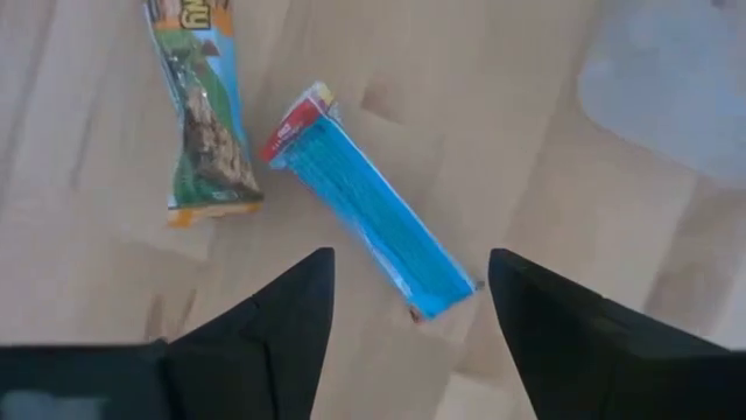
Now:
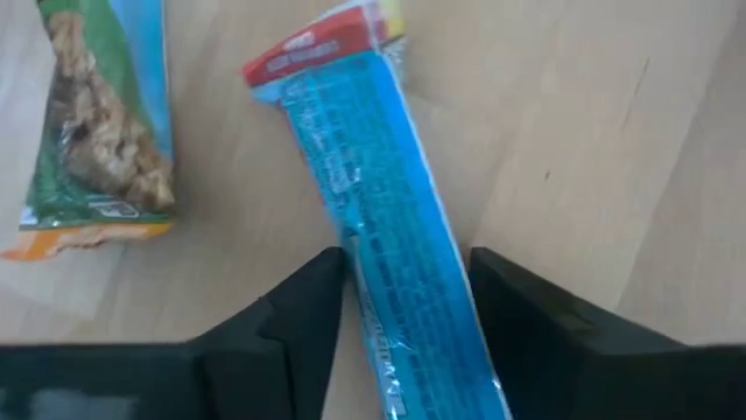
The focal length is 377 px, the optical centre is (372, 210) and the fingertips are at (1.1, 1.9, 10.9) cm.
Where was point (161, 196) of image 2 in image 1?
[253, 188]
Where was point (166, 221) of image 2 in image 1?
[256, 201]
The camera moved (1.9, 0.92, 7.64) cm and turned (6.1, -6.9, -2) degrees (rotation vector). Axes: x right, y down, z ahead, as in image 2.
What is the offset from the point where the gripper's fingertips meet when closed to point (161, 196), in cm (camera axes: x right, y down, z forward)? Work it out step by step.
In image 1: (253, 188)
Lens distortion: small
With the camera's turn undone = (253, 188) rotated by (-6.1, 6.9, 2) degrees = (302, 225)
Parallax in x = 302 - 161 = 141 px
Pixels from centre = 302 - 372 = -70 px
Depth = (focal length * move right - pixels from centre * move ahead) / parallax = (377 * 1.9 - (-70) * 7.64) / 141 = (716.3 - (-534.8)) / 141 = 1251.1 / 141 = 8.9 cm
Right of the camera = (x - centre x) * depth / focal length = (161 - 372) * 8.9 / 377 = -5.0 cm
Down from the camera = (y - centre y) * depth / focal length = (196 - 210) * 8.9 / 377 = -0.3 cm
From the fingertips = (right, down, depth) - fingertips = (-5.0, -0.3, 8.9) - (1.1, 1.9, 10.9) = (-6.1, -2.2, -2.0) cm
If I closed now, would that point be between the fingertips? no
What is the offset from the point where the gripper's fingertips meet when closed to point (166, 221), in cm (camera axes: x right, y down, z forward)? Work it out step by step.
In image 1: (256, 201)
Lens distortion: small
With the camera's turn undone = (256, 201) rotated by (-6.1, 6.9, 2) degrees = (304, 238)
Parallax in x = 304 - 166 = 138 px
Pixels from centre = 304 - 372 = -68 px
Depth = (focal length * move right - pixels from centre * move ahead) / parallax = (377 * 1.9 - (-68) * 7.64) / 138 = (716.3 - (-519.52)) / 138 = 1235.82 / 138 = 9.0 cm
Right of the camera = (x - centre x) * depth / focal length = (166 - 372) * 9.0 / 377 = -4.9 cm
Down from the camera = (y - centre y) * depth / focal length = (221 - 210) * 9.0 / 377 = 0.3 cm
From the fingertips = (right, down, depth) - fingertips = (-4.9, 0.3, 9.0) - (1.1, 1.9, 10.9) = (-6.0, -1.6, -1.9) cm
If I closed now, would that point be between the fingertips? no
